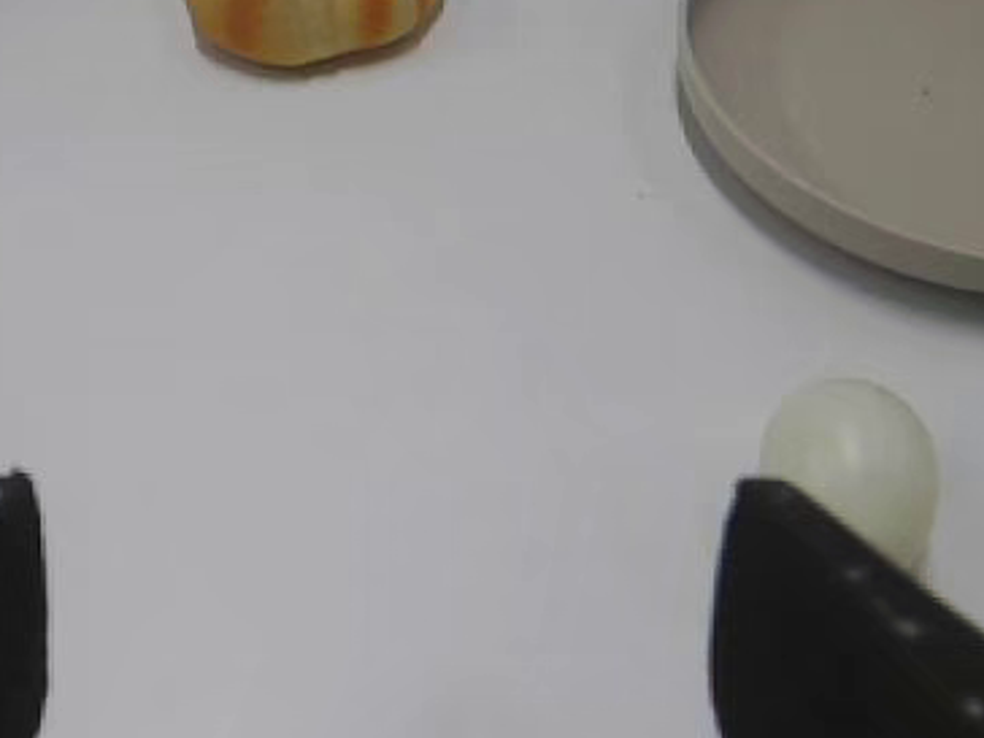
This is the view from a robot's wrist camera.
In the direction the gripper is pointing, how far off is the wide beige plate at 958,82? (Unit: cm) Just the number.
36.8
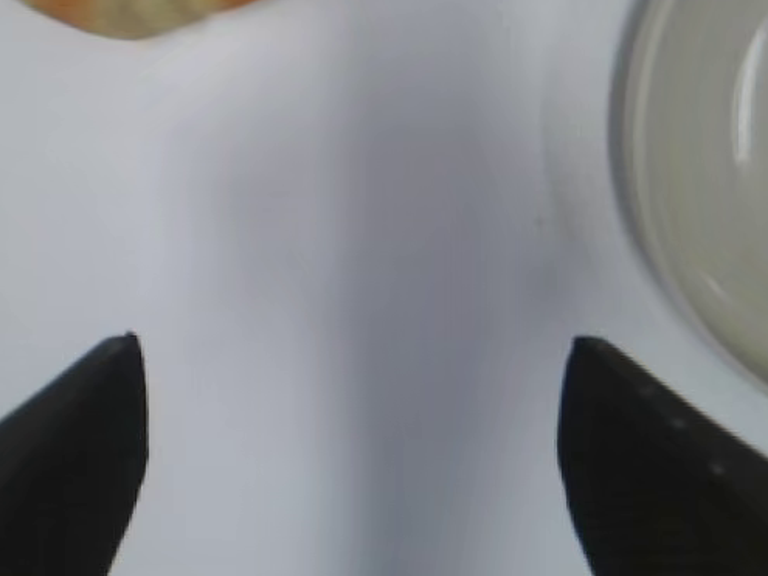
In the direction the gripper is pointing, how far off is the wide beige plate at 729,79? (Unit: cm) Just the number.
13.8
